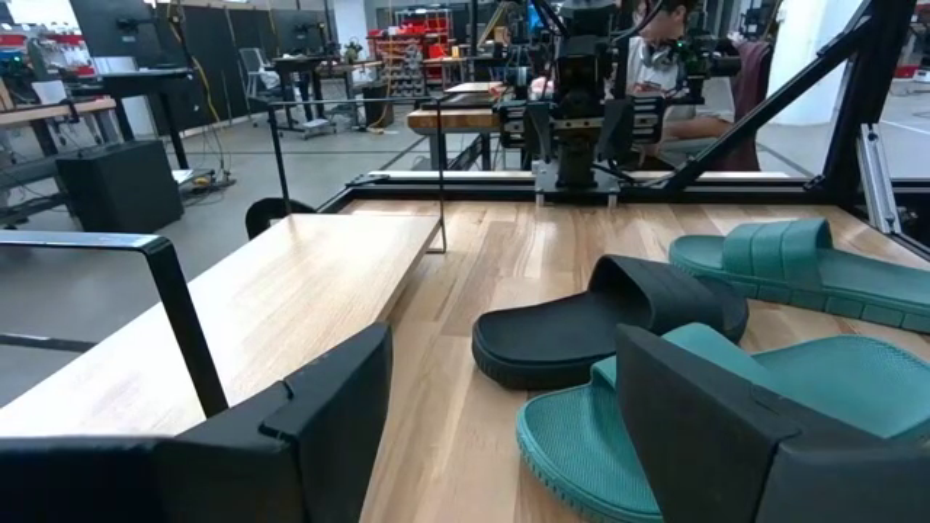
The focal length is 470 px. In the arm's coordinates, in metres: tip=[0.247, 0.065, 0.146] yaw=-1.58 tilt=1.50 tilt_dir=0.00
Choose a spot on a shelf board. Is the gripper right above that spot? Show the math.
Shelf board: at (249, 311)
Where the gripper would land: below the image
Gap right in the image ≈ -0.204 m
Gap up in the image ≈ 0.253 m
Image right, in the arm's axes = (cos(yaw), sin(yaw)) = (cos(-1.58), sin(-1.58)) = (-0.009, -1.000)
Image up, in the arm's axes = (-sin(yaw), cos(yaw)) = (1.000, -0.009)
Move = gap right · image right + gap up · image up = -0.204 · (-0.009, -1.000) + 0.253 · (1.000, -0.009) = (0.255, 0.202) m
New position = tip + move = (0.247, 0.065) + (0.255, 0.202) = (0.502, 0.267) m
Length of the move = √(0.255² + 0.202²) = 0.325 m
Lined up (within 0.02 m)? 0.325 ≥ 0.02, so no
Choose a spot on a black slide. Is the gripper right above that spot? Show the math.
Black slide: at (611, 311)
Where the gripper would land: below the image
Gap right in the image ≈ 0.100 m
Gap up in the image ≈ 0.253 m
Image right, in the arm's axes = (cos(yaw), sin(yaw)) = (cos(-1.58), sin(-1.58)) = (-0.009, -1.000)
Image up, in the arm's axes = (-sin(yaw), cos(yaw)) = (1.000, -0.009)
Move = gap right · image right + gap up · image up = 0.100 · (-0.009, -1.000) + 0.253 · (1.000, -0.009) = (0.252, -0.102) m
New position = tip + move = (0.247, 0.065) + (0.252, -0.102) = (0.499, -0.037) m
Length of the move = √(0.252² + (-0.102)²) = 0.272 m
Lined up (within 0.02 m)? 0.272 ≥ 0.02, so no
